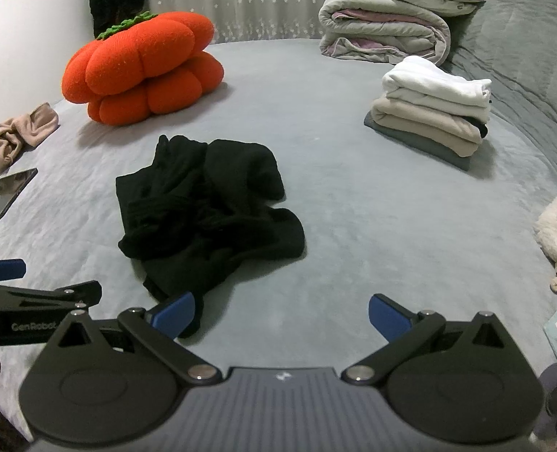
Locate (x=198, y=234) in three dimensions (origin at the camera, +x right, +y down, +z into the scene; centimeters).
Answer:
(-7.7, 0.8, 25.2)

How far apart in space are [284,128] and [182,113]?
252 mm

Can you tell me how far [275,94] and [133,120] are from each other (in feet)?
1.09

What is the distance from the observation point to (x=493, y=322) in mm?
69

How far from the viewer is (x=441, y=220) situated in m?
0.28

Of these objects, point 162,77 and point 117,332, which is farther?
point 162,77

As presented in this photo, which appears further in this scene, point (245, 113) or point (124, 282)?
point (245, 113)

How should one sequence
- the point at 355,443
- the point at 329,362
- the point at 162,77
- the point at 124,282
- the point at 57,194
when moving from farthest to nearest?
the point at 162,77, the point at 57,194, the point at 124,282, the point at 329,362, the point at 355,443

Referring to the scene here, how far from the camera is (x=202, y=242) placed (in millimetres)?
242

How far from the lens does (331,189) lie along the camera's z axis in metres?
0.33

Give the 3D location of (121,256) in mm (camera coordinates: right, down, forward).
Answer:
(-181, 35, 269)

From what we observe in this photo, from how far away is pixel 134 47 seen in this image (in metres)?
0.37

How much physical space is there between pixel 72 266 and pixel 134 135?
330 millimetres

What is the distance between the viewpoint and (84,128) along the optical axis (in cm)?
56.0

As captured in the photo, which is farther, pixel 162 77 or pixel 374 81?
pixel 374 81

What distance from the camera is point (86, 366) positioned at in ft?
0.16

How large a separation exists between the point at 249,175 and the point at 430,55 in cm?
95.7

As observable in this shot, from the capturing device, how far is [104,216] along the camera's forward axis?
31.7 cm

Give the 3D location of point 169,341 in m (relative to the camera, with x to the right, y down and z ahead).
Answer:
(-0.033, 0.034, 0.070)

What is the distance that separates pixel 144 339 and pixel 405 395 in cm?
7.2

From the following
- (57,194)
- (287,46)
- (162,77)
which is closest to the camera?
(57,194)

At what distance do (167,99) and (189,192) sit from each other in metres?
0.37

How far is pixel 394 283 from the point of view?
0.759ft
